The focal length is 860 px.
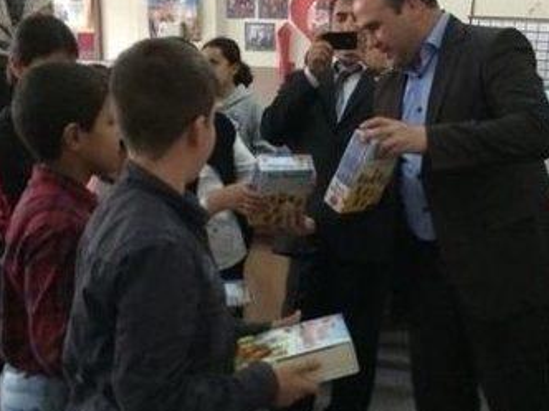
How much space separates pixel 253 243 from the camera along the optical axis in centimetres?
338

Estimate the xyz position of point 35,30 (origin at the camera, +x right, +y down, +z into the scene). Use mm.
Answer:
(-581, -426, 2152)

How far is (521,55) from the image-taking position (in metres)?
1.90

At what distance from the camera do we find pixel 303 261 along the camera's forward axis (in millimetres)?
3069

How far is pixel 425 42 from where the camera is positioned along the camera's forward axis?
6.52 feet

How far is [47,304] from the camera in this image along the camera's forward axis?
4.74ft

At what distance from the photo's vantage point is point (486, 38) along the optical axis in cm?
191

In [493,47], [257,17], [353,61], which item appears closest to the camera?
[493,47]

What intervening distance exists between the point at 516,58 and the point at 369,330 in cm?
123

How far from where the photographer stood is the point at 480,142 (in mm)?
1785

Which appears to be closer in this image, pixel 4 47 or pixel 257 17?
pixel 4 47

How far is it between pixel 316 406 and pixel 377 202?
1223mm

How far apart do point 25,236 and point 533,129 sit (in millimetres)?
1048

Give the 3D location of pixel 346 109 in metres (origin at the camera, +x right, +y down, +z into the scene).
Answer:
(0.23, -0.31, 2.76)

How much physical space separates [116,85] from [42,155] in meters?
0.38

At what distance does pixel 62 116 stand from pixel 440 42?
2.96 ft

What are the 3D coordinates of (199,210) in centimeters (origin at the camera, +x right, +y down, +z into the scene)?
(-11, 1, 122)

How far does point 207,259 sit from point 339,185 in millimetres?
858

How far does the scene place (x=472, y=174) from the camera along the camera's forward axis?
1.91 m

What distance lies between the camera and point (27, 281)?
1463 mm

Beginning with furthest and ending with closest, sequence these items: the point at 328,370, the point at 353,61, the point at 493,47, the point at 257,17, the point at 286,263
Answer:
the point at 257,17
the point at 286,263
the point at 353,61
the point at 493,47
the point at 328,370

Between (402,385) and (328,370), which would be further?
(402,385)

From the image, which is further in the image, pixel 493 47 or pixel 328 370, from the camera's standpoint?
pixel 493 47
